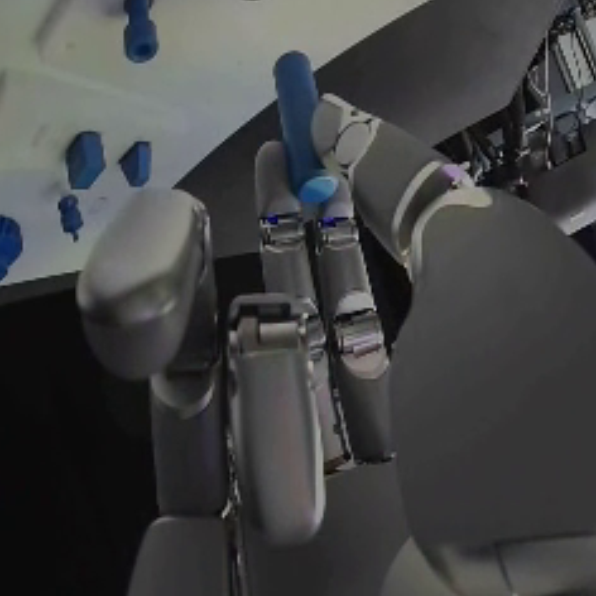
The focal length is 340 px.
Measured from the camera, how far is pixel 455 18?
0.718ft

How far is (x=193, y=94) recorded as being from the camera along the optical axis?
0.190 meters

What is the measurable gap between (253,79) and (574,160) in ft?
4.963

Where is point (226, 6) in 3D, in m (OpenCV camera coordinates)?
(-0.040, -0.104, 0.136)

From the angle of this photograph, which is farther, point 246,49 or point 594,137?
point 594,137

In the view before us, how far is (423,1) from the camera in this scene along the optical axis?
0.605ft

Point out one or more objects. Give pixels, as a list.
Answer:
- blue peg [296, 122]

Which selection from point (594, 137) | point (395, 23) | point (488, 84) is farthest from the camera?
point (594, 137)

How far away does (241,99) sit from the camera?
0.220m

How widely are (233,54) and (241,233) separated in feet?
1.269

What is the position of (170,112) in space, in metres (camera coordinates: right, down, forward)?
(-0.082, -0.086, 0.194)

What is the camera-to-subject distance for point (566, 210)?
112.0 centimetres

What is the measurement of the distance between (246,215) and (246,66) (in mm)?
296

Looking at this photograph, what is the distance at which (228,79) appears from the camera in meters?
0.193

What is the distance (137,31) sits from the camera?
11.0 cm

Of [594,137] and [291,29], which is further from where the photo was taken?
[594,137]

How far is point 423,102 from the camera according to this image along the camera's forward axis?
1.209ft

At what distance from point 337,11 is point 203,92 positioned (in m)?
0.088
